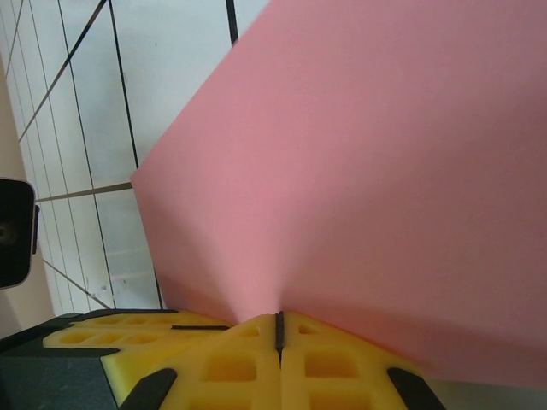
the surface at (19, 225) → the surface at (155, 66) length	9 cm.
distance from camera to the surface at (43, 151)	40 cm.
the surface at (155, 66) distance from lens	15 cm.
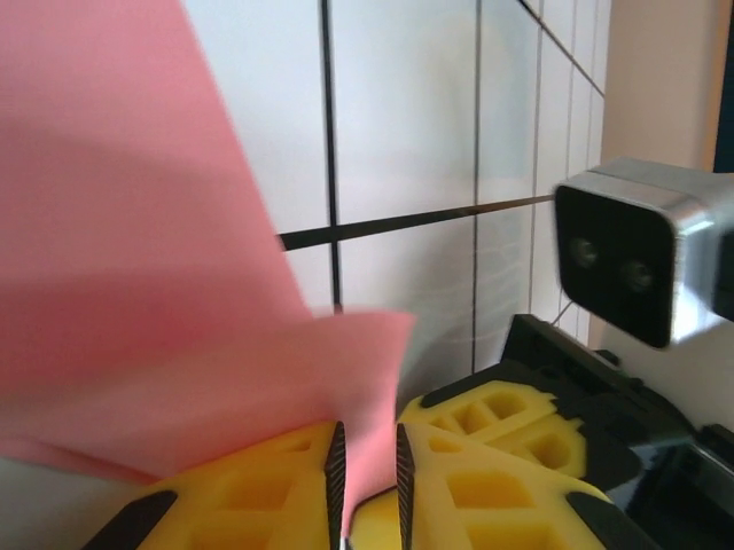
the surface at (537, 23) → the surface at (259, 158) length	23 cm.
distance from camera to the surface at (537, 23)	25 cm.
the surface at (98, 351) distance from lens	7 cm.
